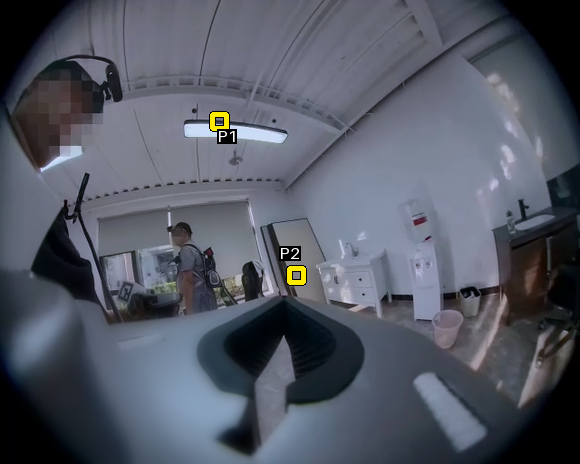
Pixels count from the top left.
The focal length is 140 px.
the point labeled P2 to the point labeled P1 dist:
2.54 metres
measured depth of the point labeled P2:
2.46 metres
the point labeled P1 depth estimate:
1.12 metres
